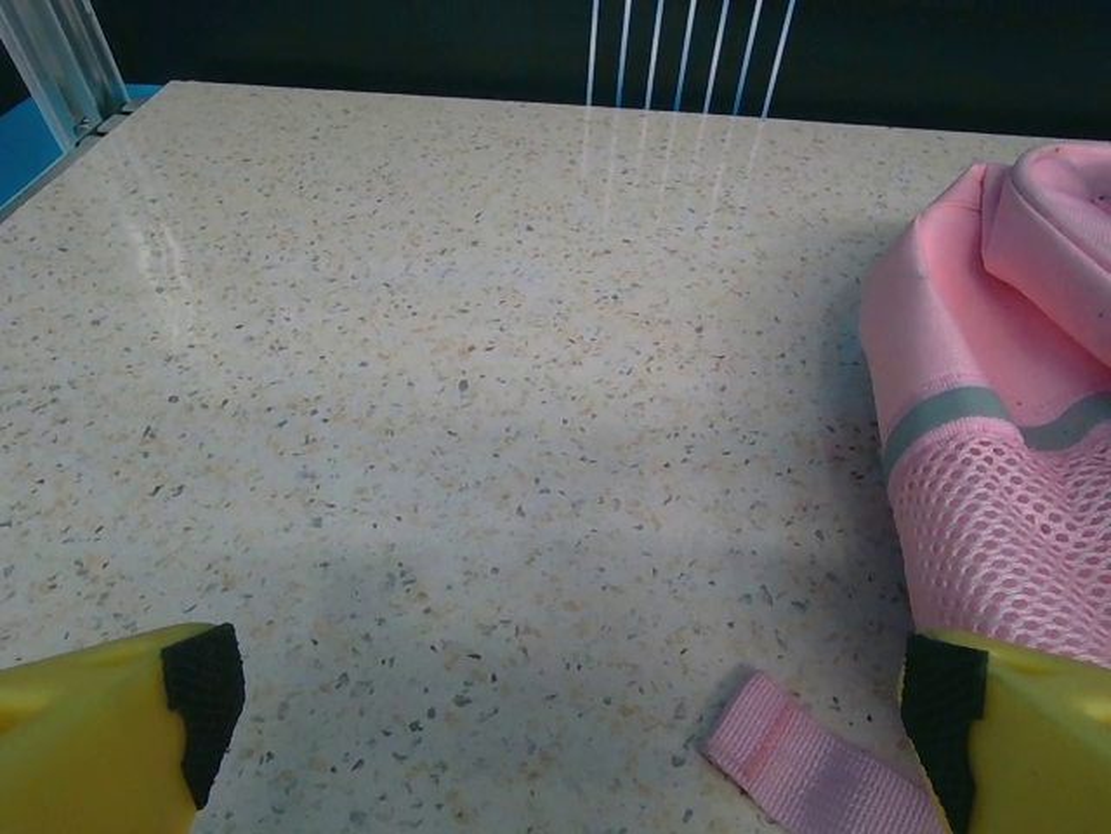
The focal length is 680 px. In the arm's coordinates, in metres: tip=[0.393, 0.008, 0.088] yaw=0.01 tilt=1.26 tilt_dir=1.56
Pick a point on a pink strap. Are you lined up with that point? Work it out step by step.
Pink strap: pixel (820, 786)
Where the gripper would land if lowered vertically: (545, 818)
Error right in the picture: about 0.063 m
Error up in the picture: about 0.007 m
Picture right, in the arm's axes = (cos(yaw), sin(yaw)) = (cos(0.01), sin(0.01)) = (1.000, 0.010)
Picture up, in the arm's axes = (-sin(yaw), cos(yaw)) = (-0.010, 1.000)
Move = error right * picture right + error up * picture up = 0.063 * (1.000, 0.010) + 0.007 * (-0.010, 1.000) = (0.063, 0.008) m
New position = tip + move = (0.393, 0.008) + (0.063, 0.008) = (0.456, 0.016) m
Length of the move = sqrt(0.063^2 + 0.008^2) = 0.064 m
Lined up (within 0.02 m)? 0.064 >= 0.02, so no
